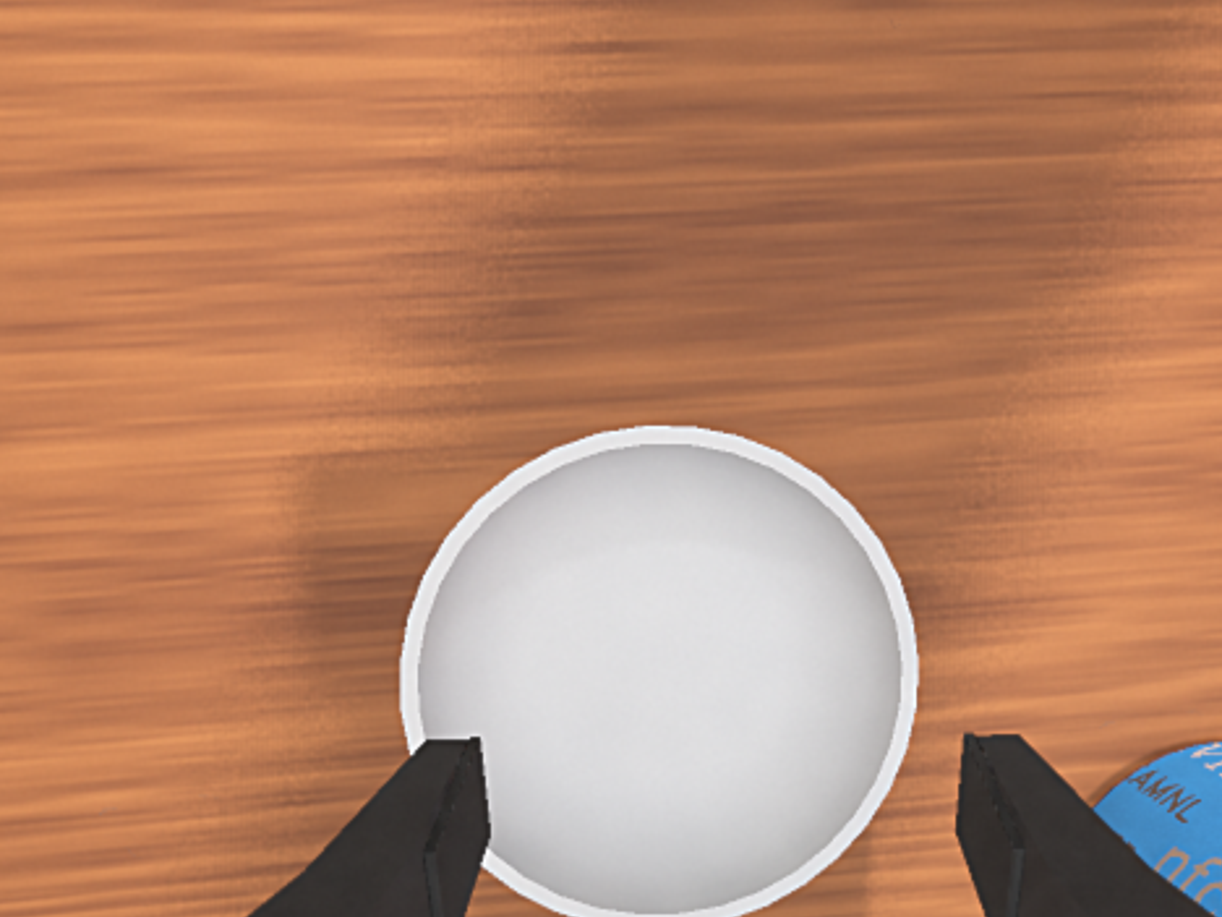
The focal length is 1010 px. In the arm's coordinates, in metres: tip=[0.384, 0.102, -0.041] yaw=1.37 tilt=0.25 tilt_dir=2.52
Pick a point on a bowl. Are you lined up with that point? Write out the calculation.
Bowl: pixel (664, 675)
Going straight down, the gripper lands at: (692, 684)
Error right in the picture ≈ -0.005 m
Error up in the picture ≈ 0.002 m
Picture right, in the arm's axes = (cos(yaw), sin(yaw)) = (cos(1.37), sin(1.37)) = (0.199, 0.980)
Picture up, in the arm's axes = (-sin(yaw), cos(yaw)) = (-0.980, 0.199)
Move = error right * picture right + error up * picture up = -0.005 * (0.199, 0.980) + 0.002 * (-0.980, 0.199) = (-0.003, -0.005) m
Target = tip + move = (0.384, 0.102) + (-0.003, -0.005) = (0.381, 0.097) m
Length of the move = sqrt((-0.003)^2 + (-0.005)^2) = 0.006 m
Lined up (within 0.02 m)? 0.006 < 0.02, so yes
